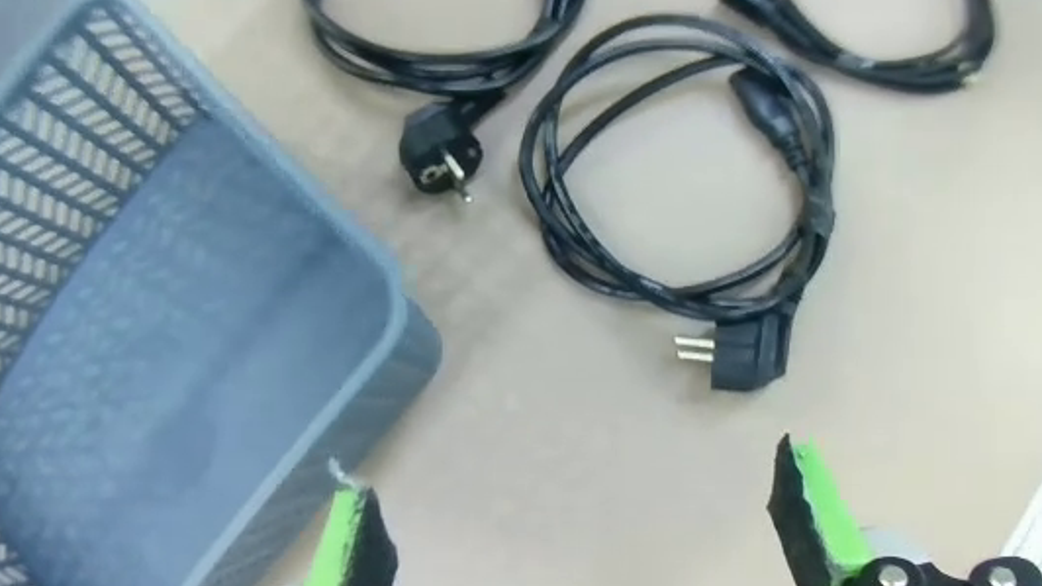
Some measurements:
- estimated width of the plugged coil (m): 0.156
